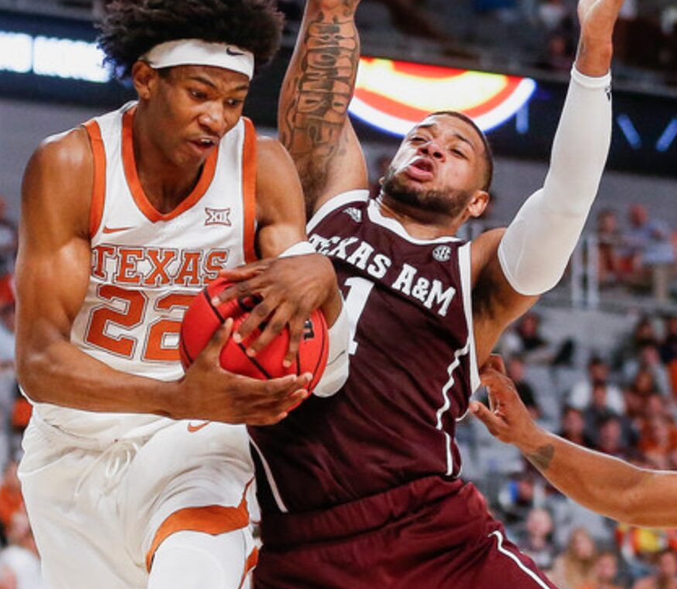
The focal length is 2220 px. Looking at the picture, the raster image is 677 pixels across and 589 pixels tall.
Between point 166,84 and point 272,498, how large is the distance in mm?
993

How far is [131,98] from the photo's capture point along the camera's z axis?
19.0 metres

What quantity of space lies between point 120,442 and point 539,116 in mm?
15853

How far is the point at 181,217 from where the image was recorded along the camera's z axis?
16.9 feet

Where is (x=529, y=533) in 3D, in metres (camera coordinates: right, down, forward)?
(1.29, 1.61, 14.97)

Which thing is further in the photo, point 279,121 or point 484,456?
point 484,456

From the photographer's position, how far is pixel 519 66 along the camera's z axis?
68.0 ft

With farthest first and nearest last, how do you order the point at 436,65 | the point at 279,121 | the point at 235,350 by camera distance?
the point at 436,65 → the point at 279,121 → the point at 235,350

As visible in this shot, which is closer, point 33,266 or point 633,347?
point 33,266

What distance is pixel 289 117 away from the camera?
18.9ft

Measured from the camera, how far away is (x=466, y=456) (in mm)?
16600

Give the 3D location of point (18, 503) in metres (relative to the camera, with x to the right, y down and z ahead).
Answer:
(-1.93, 1.26, 13.27)

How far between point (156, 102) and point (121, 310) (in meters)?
0.49

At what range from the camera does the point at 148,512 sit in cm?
507

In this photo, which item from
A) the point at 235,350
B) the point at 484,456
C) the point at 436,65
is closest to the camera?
the point at 235,350

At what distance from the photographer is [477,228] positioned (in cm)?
1861

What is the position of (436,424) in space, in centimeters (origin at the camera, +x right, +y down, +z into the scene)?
(23, 30, 521)

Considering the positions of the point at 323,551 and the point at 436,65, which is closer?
the point at 323,551

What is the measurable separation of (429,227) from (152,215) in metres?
0.69

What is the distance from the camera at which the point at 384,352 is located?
5.17m

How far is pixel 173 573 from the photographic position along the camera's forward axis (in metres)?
4.85

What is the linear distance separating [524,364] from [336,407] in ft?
43.9

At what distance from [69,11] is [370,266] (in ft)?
46.1
